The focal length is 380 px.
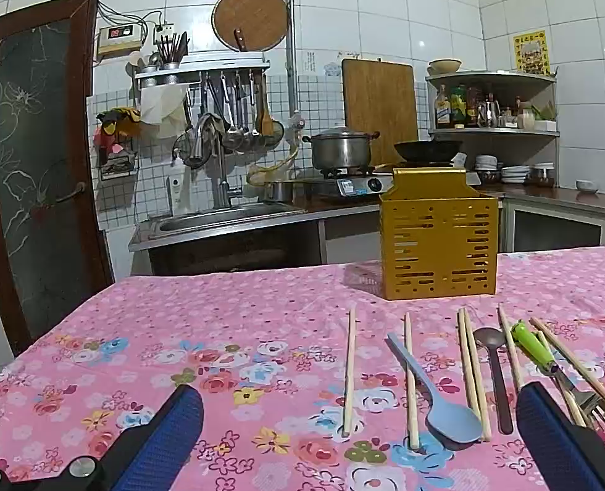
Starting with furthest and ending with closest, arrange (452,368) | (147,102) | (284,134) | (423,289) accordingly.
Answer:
(284,134)
(147,102)
(423,289)
(452,368)

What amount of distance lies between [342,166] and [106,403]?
51.83 inches

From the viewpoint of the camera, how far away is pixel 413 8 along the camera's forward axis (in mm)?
1851

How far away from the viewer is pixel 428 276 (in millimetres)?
469

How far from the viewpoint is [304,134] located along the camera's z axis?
1773 millimetres

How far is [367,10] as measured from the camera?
1.760 m

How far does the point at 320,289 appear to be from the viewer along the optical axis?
0.541 meters

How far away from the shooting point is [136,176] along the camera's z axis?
154.0 centimetres

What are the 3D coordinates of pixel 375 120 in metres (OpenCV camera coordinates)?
(0.359, -0.648, 1.867)

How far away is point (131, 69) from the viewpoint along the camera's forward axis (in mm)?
1426

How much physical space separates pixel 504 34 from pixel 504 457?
2510mm

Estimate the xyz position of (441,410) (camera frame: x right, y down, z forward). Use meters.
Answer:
(0.099, 0.120, 0.245)

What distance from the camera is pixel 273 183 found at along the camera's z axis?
161.3 centimetres

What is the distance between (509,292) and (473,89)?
1.811 meters

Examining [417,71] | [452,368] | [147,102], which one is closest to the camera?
[452,368]

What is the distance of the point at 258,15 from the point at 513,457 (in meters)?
1.875

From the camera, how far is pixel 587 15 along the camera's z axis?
131.9cm

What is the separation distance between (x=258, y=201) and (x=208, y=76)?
0.603 meters

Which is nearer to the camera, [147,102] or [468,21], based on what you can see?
[147,102]

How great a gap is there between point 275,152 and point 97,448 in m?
1.603

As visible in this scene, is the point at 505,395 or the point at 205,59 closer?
the point at 505,395

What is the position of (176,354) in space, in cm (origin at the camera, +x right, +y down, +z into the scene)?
(-13.7, 11.3, 38.0)

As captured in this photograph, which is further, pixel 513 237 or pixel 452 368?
pixel 513 237
